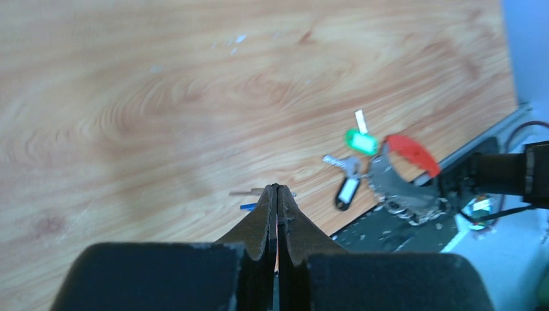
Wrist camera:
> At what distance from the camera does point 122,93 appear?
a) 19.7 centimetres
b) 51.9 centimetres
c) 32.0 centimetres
a)
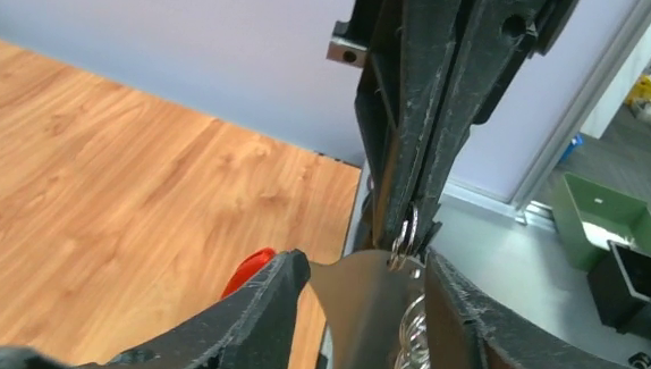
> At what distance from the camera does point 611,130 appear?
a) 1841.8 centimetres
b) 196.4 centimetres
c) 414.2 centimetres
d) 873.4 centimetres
c)
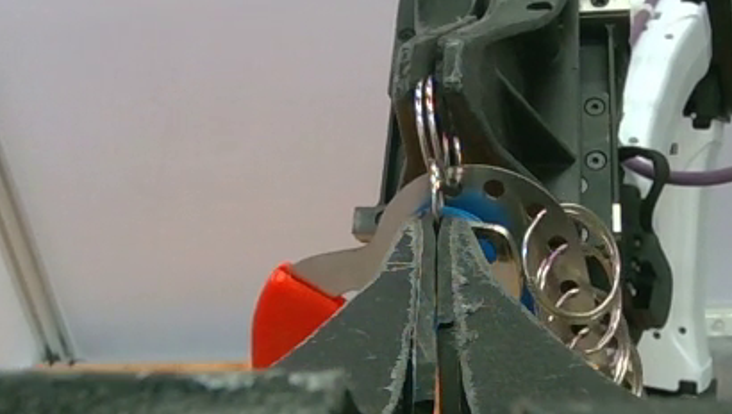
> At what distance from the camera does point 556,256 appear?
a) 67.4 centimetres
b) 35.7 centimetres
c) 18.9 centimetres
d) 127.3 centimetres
c)
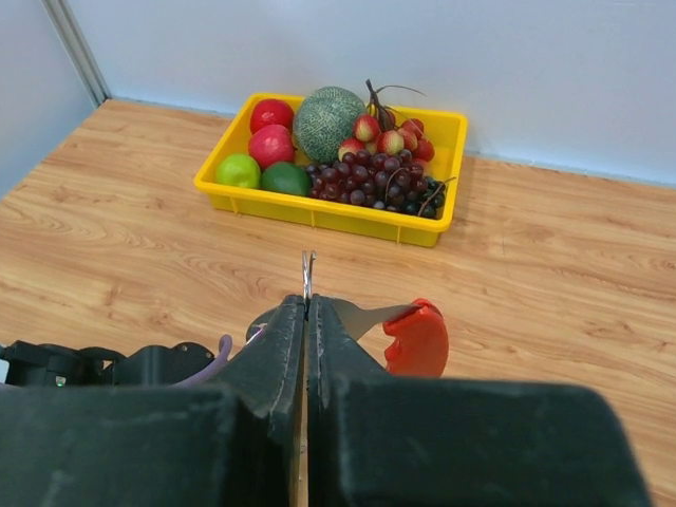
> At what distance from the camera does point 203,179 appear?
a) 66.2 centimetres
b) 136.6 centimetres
a)
